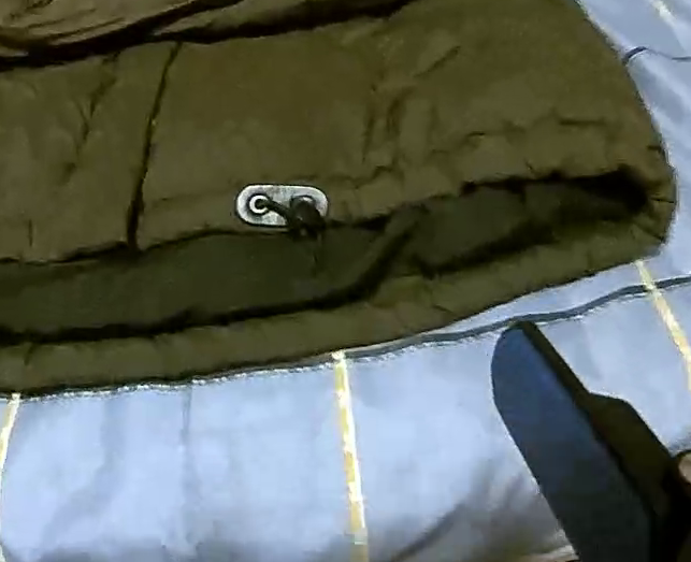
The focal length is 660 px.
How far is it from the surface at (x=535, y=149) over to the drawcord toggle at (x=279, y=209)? Around 12.4 centimetres.
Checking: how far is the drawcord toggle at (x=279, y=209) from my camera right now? Around 31.4 centimetres.
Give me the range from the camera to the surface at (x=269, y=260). Around 30.6 centimetres.
